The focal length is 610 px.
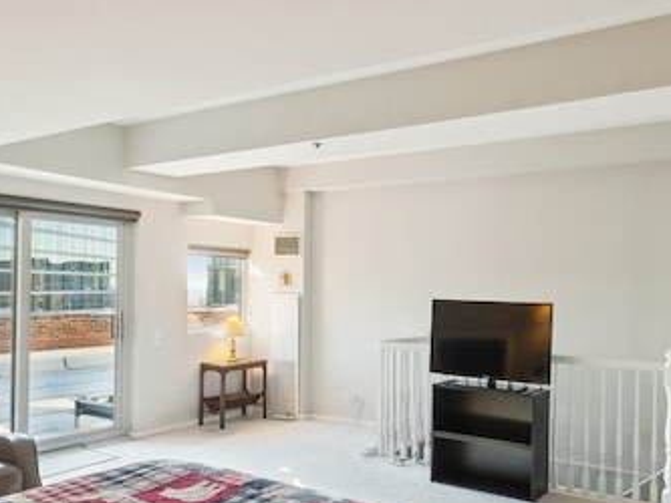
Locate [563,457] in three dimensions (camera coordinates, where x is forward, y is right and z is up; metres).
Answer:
(5.13, 2.06, -1.87)

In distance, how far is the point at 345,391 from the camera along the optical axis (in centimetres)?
675

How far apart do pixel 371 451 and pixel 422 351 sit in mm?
1043

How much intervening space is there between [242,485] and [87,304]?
13.7ft

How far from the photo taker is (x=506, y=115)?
3482 mm

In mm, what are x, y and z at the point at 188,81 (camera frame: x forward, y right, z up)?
(3211, -696, 816)

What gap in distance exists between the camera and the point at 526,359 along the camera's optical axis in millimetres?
4399

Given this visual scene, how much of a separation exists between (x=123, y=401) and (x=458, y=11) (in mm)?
5248

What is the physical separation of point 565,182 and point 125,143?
3.86m

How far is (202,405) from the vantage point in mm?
6672

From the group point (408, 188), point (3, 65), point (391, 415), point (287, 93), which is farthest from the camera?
point (408, 188)

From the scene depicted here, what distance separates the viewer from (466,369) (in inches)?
186

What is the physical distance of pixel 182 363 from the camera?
6641 mm

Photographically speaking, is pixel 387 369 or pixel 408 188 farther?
pixel 408 188

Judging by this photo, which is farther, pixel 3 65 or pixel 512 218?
pixel 512 218

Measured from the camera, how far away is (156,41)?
2691 mm

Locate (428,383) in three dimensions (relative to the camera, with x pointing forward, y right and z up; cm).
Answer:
(542, 86, -122)

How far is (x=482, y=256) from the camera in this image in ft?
19.2

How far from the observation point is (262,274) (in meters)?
7.43

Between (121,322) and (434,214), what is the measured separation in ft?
10.8

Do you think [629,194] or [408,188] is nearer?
[629,194]

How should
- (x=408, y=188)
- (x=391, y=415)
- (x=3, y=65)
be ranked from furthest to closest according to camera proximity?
(x=408, y=188), (x=391, y=415), (x=3, y=65)

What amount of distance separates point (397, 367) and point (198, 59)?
3358mm
